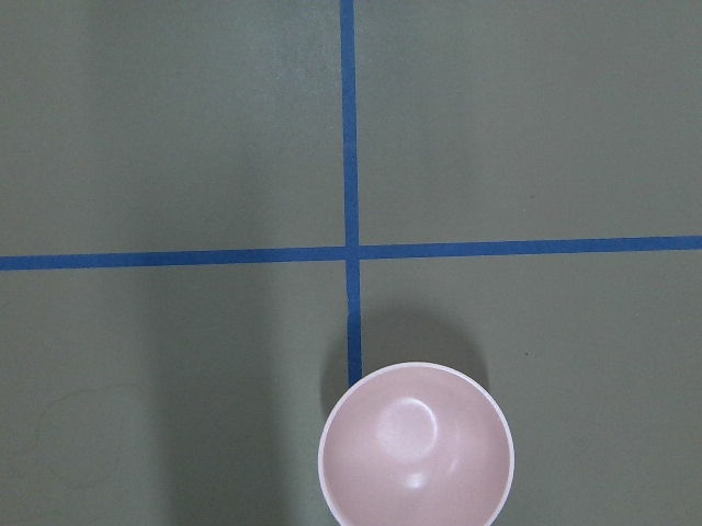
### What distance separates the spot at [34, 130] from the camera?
Around 14.6 inches

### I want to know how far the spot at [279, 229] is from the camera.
Around 14.8 inches

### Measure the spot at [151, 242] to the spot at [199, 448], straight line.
Around 6.1 inches

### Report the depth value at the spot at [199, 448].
Around 14.6 inches

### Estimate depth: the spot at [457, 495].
Around 13.5 inches

